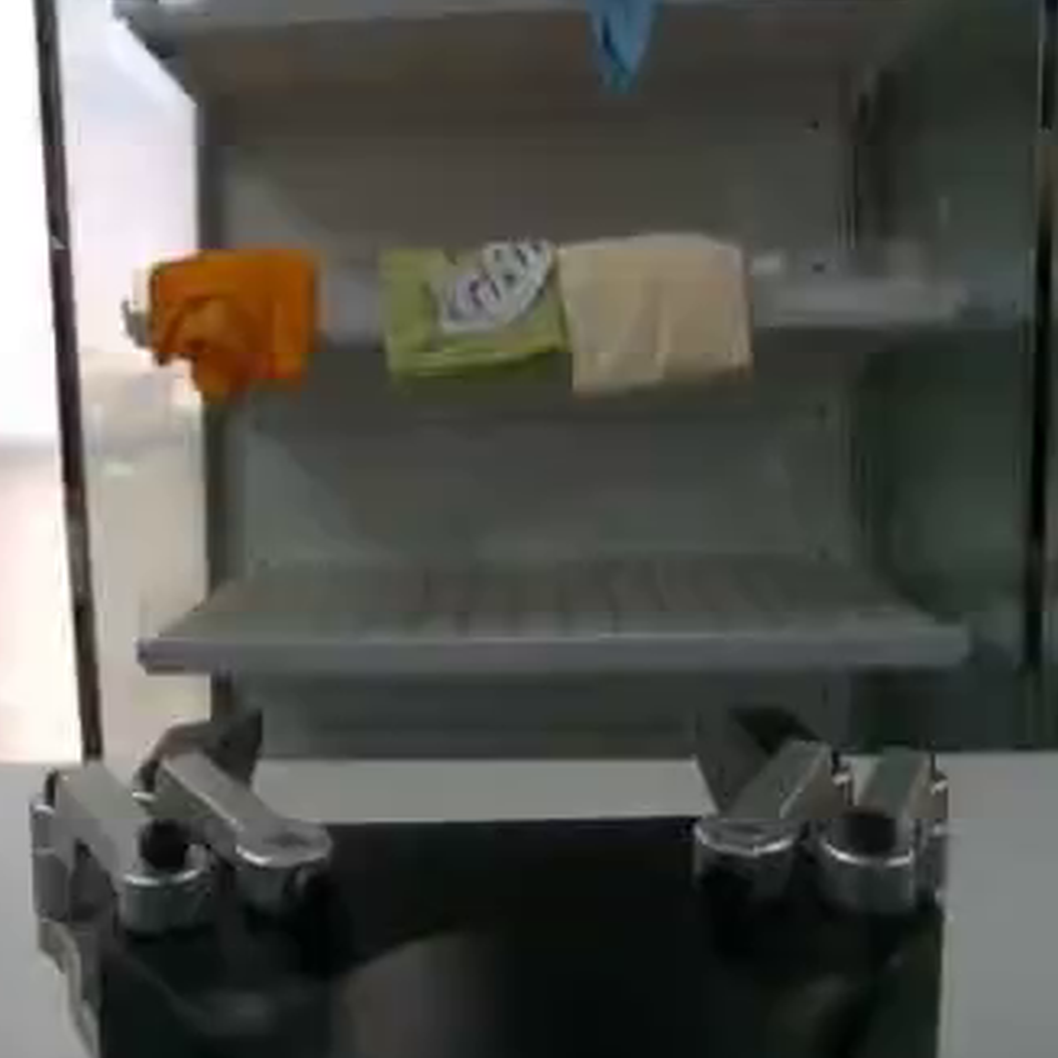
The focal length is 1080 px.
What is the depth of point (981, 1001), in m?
0.378
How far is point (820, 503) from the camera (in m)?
1.490
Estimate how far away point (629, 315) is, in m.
1.121
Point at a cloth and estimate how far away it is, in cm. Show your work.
Pixel: (655, 286)
Endpoints: (566, 321), (746, 299)
Size in pixels = sqrt((746 - 566)^2 + (321 - 299)^2) = 181 px
True size: about 18.8 cm
Depth = focal length * true size / size in pixels = 1080 * 18.8 / 181 = 112.2 cm
